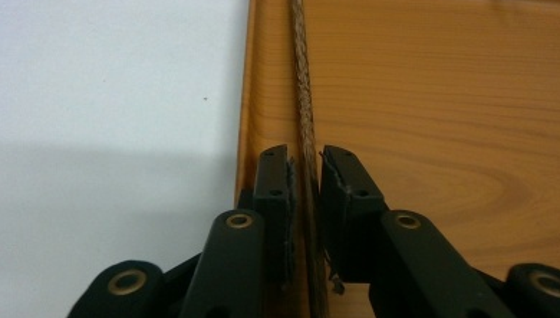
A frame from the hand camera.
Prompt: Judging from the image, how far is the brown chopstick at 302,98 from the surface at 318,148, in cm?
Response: 3.0

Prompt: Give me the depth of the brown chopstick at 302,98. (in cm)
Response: 13.5

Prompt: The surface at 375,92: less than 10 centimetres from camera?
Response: no

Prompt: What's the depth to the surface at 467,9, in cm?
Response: 19.2

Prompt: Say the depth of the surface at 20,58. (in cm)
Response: 13.8

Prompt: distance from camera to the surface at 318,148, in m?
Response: 0.116

